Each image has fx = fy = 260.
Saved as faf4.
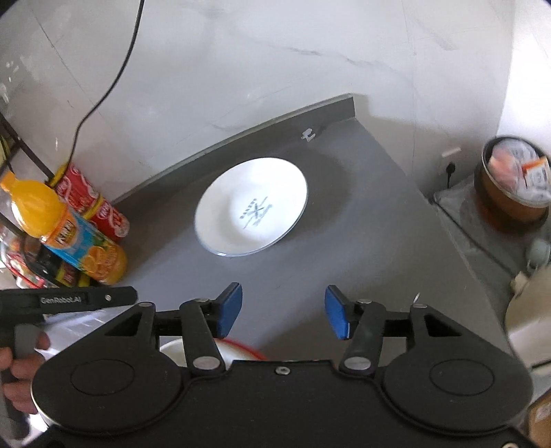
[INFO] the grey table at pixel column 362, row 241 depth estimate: 31.6 centimeters
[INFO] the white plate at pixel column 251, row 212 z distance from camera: 38.9 centimeters
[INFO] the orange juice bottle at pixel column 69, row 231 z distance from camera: 30.2 centimeters
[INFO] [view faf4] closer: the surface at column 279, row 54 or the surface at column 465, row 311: the surface at column 465, row 311
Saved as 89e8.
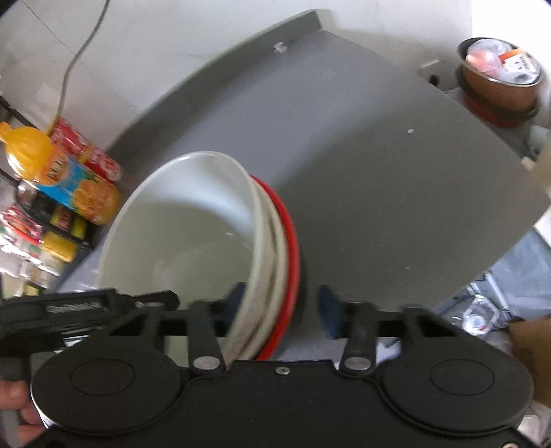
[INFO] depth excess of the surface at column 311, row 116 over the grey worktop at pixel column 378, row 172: 6.9 centimeters
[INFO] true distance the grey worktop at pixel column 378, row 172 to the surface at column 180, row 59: 42.9 centimeters
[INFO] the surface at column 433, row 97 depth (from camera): 23.9 centimeters
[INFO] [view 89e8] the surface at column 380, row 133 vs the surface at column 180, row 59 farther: the surface at column 180, row 59
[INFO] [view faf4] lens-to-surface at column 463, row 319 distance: 22.1 centimeters
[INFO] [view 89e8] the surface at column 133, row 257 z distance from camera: 17.7 centimeters
